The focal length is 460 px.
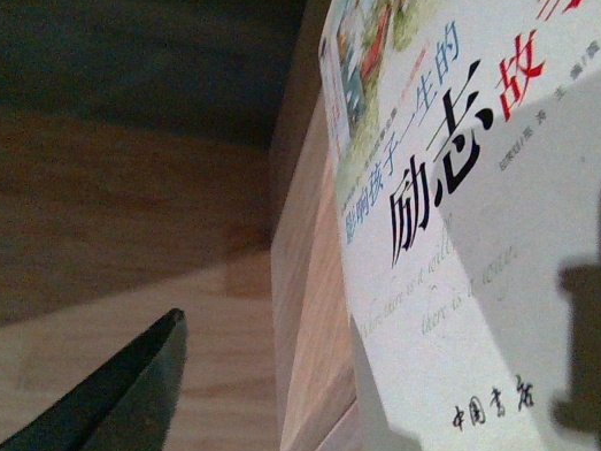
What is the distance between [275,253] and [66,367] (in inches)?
6.39

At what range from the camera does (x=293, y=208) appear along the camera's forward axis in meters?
0.325

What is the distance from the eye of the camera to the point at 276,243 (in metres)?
0.368

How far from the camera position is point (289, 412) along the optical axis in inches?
10.32

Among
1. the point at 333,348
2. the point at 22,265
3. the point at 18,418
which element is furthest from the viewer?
the point at 22,265

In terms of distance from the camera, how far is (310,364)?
9.22 inches

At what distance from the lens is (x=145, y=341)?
0.087m

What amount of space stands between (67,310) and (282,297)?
139 millimetres

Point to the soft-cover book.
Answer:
[492, 173]

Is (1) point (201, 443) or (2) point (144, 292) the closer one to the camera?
(1) point (201, 443)

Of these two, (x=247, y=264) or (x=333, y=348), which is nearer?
(x=333, y=348)

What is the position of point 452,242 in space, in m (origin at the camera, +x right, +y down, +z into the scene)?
(0.034, 0.004, 0.101)

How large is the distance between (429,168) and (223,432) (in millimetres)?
221

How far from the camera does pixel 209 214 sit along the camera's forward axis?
39.9 centimetres

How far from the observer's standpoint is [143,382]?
80 millimetres

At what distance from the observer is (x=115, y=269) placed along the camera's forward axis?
332 millimetres

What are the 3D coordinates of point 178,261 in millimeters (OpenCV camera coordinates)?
(-92, 28, 352)

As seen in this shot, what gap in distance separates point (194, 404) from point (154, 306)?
7.5cm
